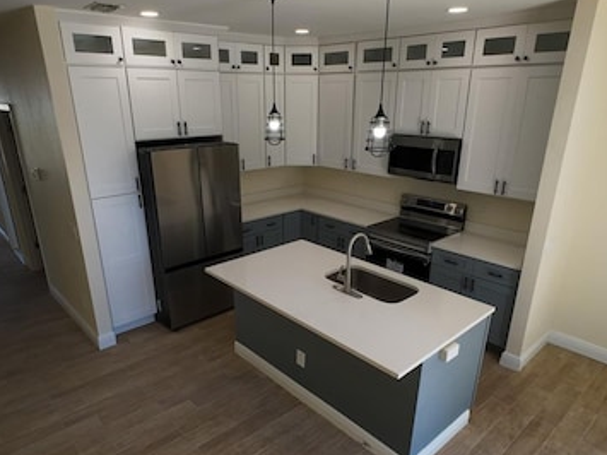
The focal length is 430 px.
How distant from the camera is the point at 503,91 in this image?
11.7 ft

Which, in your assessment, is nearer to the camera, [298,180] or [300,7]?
[300,7]

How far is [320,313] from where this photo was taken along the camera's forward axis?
2545mm

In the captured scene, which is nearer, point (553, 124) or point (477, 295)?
point (553, 124)

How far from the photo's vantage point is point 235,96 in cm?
461

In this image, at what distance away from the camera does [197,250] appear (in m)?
4.10

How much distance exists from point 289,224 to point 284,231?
0.35 ft

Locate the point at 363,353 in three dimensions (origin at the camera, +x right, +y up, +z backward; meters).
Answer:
(0.30, -0.65, -2.16)

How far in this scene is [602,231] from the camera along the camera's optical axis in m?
3.51

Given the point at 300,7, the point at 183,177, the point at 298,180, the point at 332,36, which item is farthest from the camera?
the point at 298,180

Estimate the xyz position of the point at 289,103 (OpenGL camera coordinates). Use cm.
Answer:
(-16, 138, -497)

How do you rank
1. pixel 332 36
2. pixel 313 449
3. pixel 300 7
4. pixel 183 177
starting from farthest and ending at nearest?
pixel 332 36 > pixel 183 177 > pixel 300 7 > pixel 313 449

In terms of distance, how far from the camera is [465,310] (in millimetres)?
2619

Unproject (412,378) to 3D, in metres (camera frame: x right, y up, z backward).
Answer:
(0.61, -0.85, -2.37)

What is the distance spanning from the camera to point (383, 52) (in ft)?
13.5

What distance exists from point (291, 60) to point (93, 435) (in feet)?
13.3

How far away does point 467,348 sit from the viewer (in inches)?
106

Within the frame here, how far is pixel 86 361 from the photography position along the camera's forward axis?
3.58 metres

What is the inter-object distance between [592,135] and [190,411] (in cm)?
361

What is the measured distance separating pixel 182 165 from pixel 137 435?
219 cm

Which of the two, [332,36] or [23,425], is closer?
[23,425]

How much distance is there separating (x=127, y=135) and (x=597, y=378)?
14.2ft

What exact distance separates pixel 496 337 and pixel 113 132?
3668 millimetres
